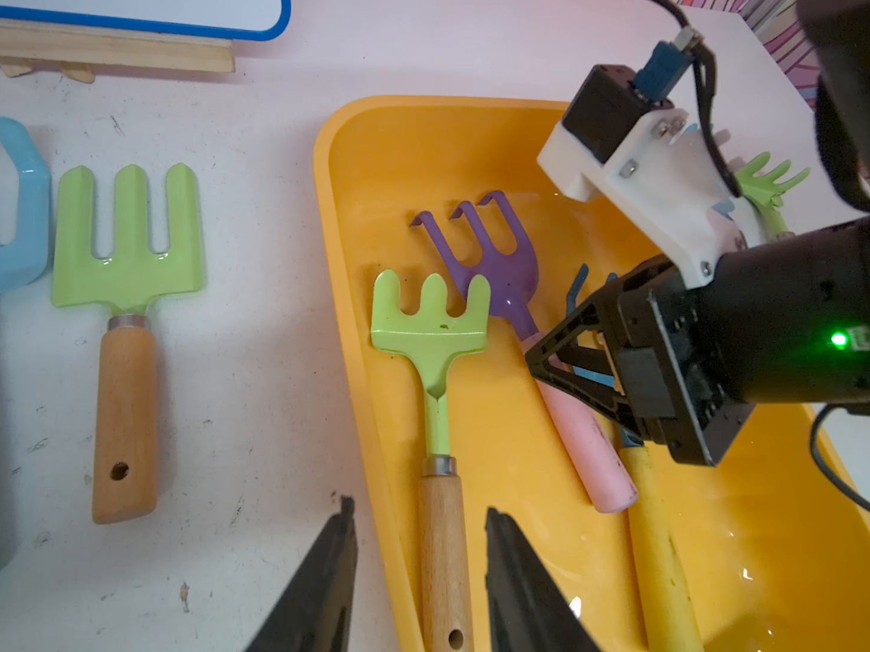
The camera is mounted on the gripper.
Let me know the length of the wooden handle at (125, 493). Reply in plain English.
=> The maximum extent of the wooden handle at (125, 493) is roughly 8.1 centimetres.
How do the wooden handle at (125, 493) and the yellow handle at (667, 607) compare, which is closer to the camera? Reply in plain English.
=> Out of the wooden handle at (125, 493) and the yellow handle at (667, 607), closest to the camera is the wooden handle.
